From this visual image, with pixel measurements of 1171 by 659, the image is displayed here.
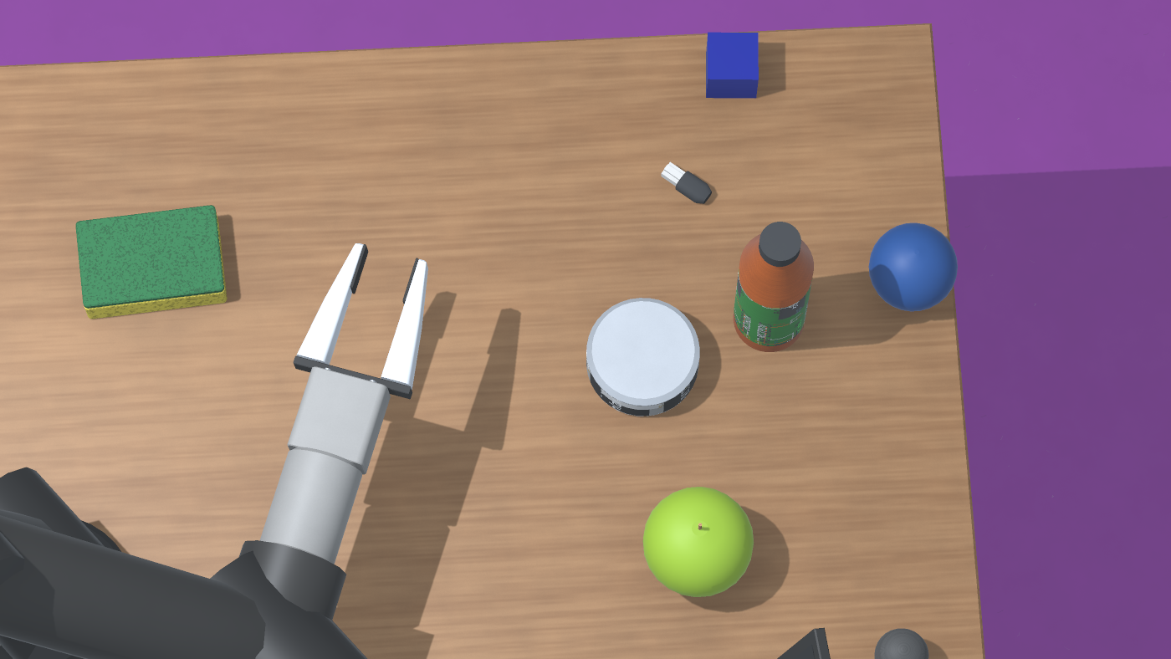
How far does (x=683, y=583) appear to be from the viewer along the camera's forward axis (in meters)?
2.884

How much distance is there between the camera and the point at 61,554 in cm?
264.1

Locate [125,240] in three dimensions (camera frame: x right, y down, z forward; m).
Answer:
(-0.348, -0.067, 2.989)

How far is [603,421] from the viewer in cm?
297.9

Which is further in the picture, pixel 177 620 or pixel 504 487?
pixel 504 487

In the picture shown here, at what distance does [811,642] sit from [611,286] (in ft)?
1.317

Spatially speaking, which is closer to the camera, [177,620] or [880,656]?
[177,620]

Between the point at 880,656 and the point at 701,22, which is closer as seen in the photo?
the point at 880,656

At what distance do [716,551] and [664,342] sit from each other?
17.9 centimetres

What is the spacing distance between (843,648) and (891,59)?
47.1cm

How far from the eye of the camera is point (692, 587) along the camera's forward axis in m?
2.886

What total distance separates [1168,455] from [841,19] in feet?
1.735

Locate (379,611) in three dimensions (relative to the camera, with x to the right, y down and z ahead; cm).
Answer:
(-15.3, 20.9, 293.2)

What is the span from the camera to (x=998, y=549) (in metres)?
3.651

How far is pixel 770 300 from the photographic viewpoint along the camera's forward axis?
2.883m

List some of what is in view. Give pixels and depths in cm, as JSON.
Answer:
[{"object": "sponge", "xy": [150, 262], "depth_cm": 298.4}, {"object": "plug", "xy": [687, 183], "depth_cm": 302.5}]

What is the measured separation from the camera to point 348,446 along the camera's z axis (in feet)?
9.247

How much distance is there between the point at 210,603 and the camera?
2.719 m
